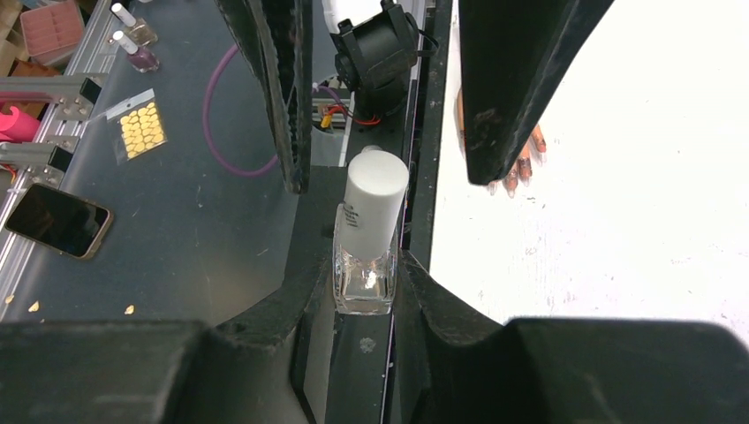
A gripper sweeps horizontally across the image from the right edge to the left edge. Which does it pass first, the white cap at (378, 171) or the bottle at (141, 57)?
the white cap
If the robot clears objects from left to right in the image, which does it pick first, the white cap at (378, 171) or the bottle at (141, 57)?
the bottle
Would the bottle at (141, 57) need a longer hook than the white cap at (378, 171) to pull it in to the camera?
yes
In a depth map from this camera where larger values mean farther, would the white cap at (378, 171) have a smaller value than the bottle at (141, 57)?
yes
